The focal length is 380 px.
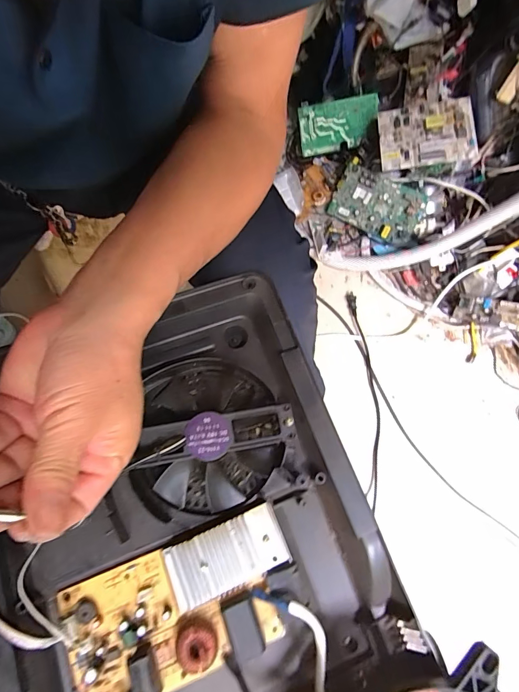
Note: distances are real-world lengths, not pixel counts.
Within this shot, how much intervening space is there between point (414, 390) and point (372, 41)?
2.583ft

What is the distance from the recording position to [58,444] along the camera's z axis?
19.8 cm

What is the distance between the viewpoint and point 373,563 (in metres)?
0.28

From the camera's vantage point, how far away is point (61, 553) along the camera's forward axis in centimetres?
28.8

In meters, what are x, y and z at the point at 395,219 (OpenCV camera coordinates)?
(0.327, -0.302, 0.897)

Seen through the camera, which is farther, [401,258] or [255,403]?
[401,258]

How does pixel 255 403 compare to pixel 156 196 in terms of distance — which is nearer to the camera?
pixel 156 196

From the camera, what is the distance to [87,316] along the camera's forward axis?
22.7 cm

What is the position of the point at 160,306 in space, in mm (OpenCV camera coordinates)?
(-68, -27, 259)

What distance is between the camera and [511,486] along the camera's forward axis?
78.7 centimetres

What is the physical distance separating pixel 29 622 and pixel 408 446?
0.72 metres

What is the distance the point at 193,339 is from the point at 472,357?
0.77m

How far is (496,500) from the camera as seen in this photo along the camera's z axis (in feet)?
2.54

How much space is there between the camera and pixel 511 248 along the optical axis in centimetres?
84.8

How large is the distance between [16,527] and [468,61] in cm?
117.3

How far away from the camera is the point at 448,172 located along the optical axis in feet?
2.83

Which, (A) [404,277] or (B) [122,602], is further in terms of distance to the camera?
(A) [404,277]

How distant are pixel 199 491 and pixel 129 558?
69 mm

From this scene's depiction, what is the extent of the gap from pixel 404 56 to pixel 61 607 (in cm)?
114.4

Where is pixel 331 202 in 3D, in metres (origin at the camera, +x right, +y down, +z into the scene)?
(0.183, -0.361, 0.948)

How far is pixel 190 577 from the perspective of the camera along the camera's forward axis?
0.28m
